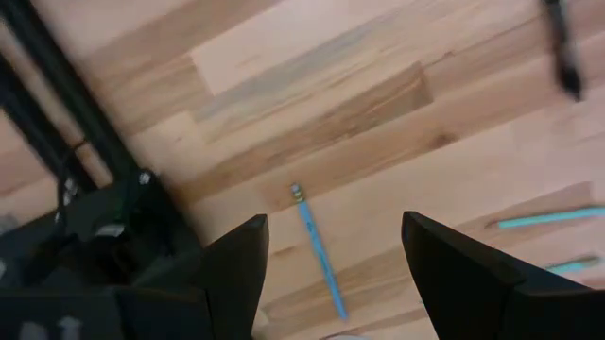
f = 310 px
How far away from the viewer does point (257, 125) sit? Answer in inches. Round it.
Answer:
12 inches
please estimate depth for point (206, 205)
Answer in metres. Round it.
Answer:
0.32 metres
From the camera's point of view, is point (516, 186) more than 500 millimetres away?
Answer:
No
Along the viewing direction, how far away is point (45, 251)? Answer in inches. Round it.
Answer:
8 inches
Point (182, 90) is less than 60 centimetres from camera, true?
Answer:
Yes
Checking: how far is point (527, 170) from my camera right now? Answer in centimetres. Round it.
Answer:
30 centimetres
